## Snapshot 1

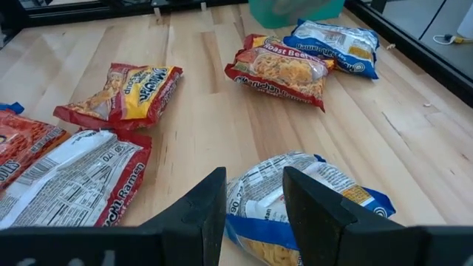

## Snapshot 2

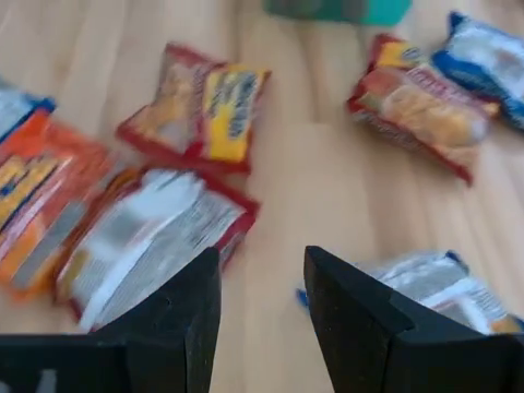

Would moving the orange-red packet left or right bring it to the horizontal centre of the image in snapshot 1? Right.
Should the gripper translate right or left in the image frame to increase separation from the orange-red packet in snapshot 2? Right.
